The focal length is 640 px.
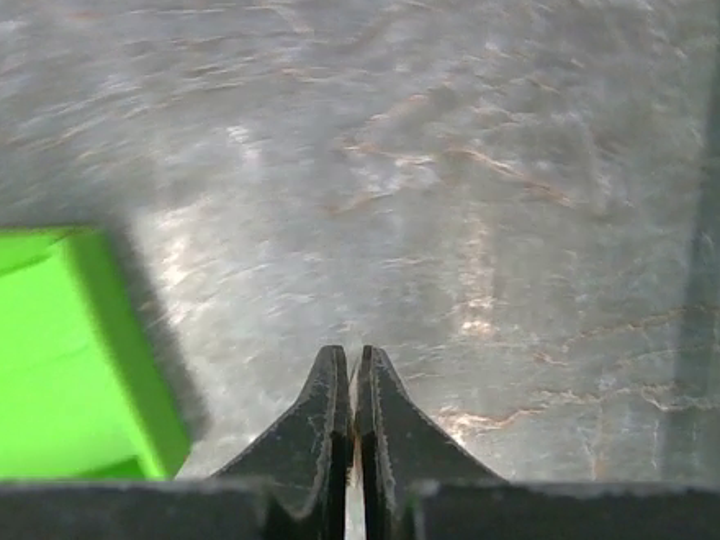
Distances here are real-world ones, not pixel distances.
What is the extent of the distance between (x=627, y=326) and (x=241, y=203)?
0.131 meters

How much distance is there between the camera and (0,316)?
20.9 centimetres

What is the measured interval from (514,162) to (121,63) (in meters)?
0.124

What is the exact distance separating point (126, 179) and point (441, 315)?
4.29 inches

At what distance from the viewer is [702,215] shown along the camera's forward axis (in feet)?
0.659

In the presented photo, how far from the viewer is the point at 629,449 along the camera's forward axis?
0.215 m

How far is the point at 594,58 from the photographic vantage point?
0.634ft

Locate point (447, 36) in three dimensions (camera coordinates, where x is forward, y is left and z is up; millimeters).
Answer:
(193, -26, 70)

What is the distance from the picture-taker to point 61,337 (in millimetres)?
210

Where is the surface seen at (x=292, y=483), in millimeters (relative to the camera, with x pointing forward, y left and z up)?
(76, 8, -26)

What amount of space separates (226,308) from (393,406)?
11.4 centimetres

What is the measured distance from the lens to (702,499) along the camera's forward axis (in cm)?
3.3

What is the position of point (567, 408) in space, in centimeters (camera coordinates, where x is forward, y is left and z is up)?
(21.3, -7.0, -4.6)

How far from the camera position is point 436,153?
0.199 m

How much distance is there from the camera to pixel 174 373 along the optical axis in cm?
21.4

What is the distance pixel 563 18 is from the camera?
191 mm

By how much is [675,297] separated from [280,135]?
13.6cm

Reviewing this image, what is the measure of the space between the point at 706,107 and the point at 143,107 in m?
0.173
